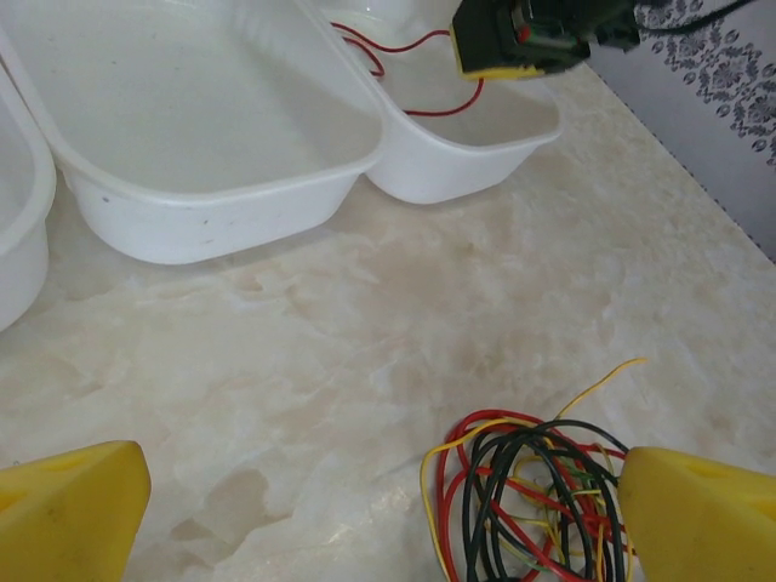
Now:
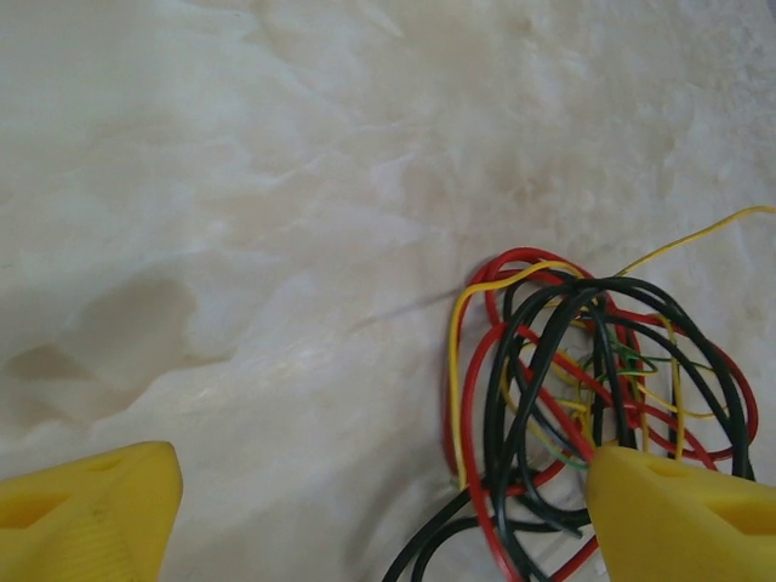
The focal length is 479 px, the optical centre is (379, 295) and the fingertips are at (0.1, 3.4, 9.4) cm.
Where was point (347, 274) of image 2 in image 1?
[359, 449]
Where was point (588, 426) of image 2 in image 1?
[557, 540]
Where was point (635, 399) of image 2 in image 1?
[596, 513]
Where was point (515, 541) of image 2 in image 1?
out of view
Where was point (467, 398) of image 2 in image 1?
[446, 525]
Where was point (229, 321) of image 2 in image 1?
[288, 491]
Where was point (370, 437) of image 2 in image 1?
[386, 561]
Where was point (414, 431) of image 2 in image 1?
[418, 555]
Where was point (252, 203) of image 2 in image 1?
[296, 413]
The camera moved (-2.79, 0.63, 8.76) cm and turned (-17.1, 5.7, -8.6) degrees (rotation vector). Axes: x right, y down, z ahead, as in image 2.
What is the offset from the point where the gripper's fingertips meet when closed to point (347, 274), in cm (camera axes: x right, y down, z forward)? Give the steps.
Same point in image 1: (359, 449)
Lens distortion: small
With the camera's turn undone = (359, 449) rotated by (17.1, -5.7, 8.6) degrees = (301, 294)
Disparity in x = 301 - 347 = -46 px
Pixels from centre = 301 - 379 = -78 px
Depth = (focal length * move right - pixels from centre * move ahead) / disparity = (479 * (-2.79) - (-78) * 8.76) / (-46) = (-1336.41 - (-683.28)) / (-46) = -653.13 / (-46) = 14.2 cm
Right of the camera = (x - centre x) * depth / focal length = (347 - 379) * 14.2 / 479 = -0.9 cm
Down from the camera = (y - centre y) * depth / focal length = (274 - 295) * 14.2 / 479 = -0.6 cm
From the fingertips = (right, down, depth) - fingertips = (-0.9, -0.6, 14.2) - (0.1, 3.4, 9.4) = (-1.0, -4.0, 4.8) cm
Is that point where the fingertips would close? no
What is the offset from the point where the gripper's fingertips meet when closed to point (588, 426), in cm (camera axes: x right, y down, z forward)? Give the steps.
Same point in image 1: (557, 540)
Lens distortion: small
With the camera's turn undone = (557, 540) rotated by (17.1, -5.7, 8.6) degrees = (466, 393)
Disparity in x = 466 - 588 = -122 px
Pixels from centre = 466 - 379 = 87 px
Depth = (focal length * move right - pixels from centre * move ahead) / disparity = (479 * (-2.79) - 87 * 8.76) / (-122) = (-1336.41 - 762.12) / (-122) = -2098.53 / (-122) = 17.2 cm
Right of the camera = (x - centre x) * depth / focal length = (588 - 379) * 17.2 / 479 = 7.5 cm
Down from the camera = (y - centre y) * depth / focal length = (426 - 295) * 17.2 / 479 = 4.7 cm
From the fingertips = (right, down, depth) - fingertips = (7.5, 4.7, 17.2) - (0.1, 3.4, 9.4) = (7.4, 1.3, 7.8) cm
Is that point where the fingertips would close? no
